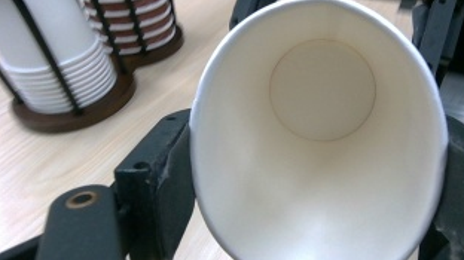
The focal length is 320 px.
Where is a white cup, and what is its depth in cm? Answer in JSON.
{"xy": [319, 143], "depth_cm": 14.0}
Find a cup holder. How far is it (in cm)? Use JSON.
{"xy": [54, 122], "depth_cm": 26.9}
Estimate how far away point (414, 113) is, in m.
0.088
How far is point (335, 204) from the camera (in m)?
0.102
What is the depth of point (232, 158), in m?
0.100
